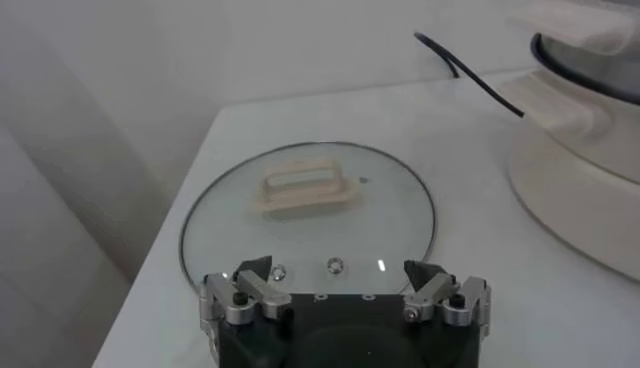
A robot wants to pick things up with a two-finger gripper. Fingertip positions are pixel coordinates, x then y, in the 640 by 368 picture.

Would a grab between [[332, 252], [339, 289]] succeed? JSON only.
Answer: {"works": true}

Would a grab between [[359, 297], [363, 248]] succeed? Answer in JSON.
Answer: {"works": false, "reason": "misses"}

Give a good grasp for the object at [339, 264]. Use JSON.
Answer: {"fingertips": [[316, 275], [355, 265]]}

